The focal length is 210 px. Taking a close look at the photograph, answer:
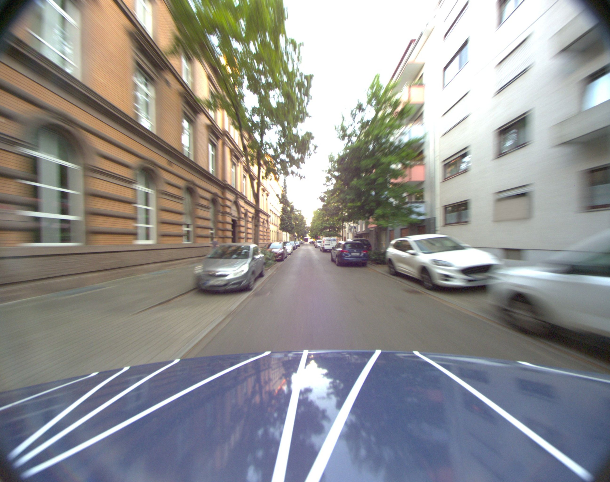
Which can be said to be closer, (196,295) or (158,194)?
(196,295)

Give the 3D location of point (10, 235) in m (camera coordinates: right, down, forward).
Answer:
(-6.54, -0.17, 4.74)

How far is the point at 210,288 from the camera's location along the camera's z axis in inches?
229

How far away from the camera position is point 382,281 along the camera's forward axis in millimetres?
8287

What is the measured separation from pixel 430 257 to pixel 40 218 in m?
10.8

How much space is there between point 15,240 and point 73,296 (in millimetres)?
1792

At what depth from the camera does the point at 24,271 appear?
196 inches

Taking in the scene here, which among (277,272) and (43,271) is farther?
(277,272)

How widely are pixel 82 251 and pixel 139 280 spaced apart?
2088 mm

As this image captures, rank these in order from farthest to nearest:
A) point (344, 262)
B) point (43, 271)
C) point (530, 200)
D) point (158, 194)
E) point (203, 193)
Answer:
point (203, 193) → point (344, 262) → point (158, 194) → point (530, 200) → point (43, 271)

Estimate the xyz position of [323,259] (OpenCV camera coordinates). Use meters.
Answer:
(1.33, 1.26, 16.24)

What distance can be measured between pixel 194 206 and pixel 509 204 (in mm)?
15651

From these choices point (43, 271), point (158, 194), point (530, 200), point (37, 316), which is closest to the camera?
point (37, 316)

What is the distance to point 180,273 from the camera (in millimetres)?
9672

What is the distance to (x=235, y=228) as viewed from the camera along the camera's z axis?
20.5 m

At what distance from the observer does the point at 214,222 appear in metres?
16.0

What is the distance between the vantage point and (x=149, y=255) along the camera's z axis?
8963mm

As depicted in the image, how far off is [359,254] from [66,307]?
10.9 meters

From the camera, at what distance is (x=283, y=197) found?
2920 cm

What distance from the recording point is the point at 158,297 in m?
6.05

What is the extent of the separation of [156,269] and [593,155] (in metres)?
15.6

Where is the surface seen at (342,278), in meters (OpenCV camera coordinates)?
(1.52, 1.45, 8.93)

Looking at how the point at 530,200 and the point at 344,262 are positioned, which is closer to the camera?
the point at 530,200
